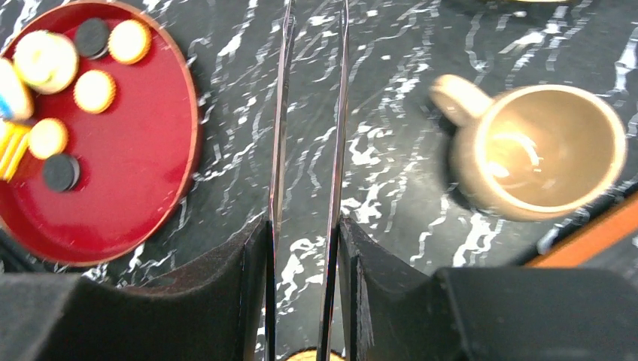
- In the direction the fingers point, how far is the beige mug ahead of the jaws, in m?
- 0.10 meters.
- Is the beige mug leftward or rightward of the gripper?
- Right.
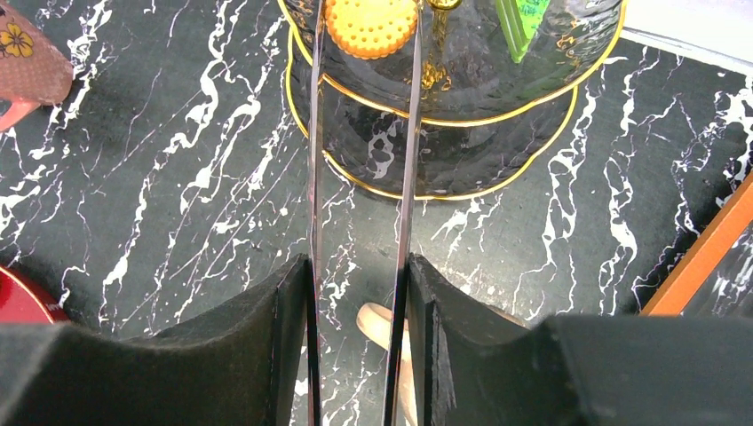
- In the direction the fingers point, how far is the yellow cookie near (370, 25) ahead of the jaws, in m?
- 0.11 meters.
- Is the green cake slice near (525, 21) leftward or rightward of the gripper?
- Right.
